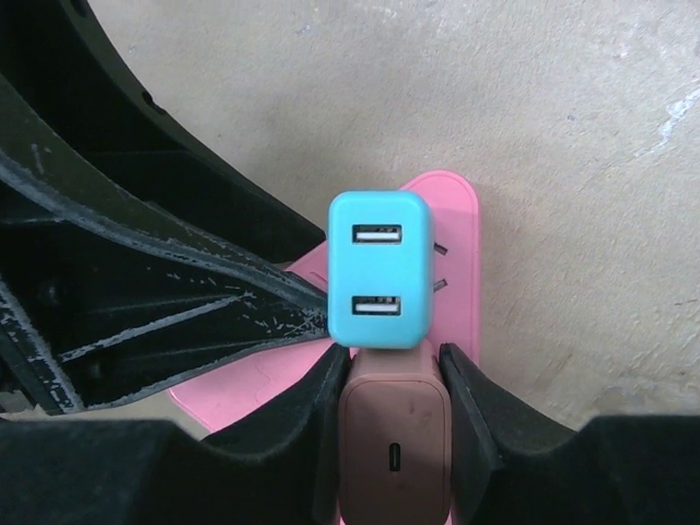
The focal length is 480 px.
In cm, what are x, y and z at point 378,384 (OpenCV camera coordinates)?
(0.7, 2.9, 11.3)

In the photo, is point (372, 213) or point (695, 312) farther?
point (695, 312)

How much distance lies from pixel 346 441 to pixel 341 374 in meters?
0.017

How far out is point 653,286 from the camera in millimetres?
163

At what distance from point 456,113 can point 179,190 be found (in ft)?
0.350

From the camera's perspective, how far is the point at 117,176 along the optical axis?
0.533ft

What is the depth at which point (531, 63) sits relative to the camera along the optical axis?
0.173 meters

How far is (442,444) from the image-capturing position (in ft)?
0.365

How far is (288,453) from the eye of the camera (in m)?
0.071

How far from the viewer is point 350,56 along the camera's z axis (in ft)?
0.654

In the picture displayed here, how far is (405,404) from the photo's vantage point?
0.112 metres

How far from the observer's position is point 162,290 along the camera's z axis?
0.447 feet

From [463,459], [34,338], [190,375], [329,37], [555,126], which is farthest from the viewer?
[329,37]

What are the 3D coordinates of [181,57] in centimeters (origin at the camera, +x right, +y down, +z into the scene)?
(-7.7, -9.5, 23.0)

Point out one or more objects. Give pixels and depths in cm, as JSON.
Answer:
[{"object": "teal plug", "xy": [378, 269], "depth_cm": 11.9}, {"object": "table", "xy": [641, 164], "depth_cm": 16.1}, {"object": "brown plug", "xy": [394, 448], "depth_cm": 11.3}]

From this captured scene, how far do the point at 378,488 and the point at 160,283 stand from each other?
0.258 ft

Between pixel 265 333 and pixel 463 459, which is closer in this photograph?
pixel 463 459

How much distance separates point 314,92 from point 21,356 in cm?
14.2
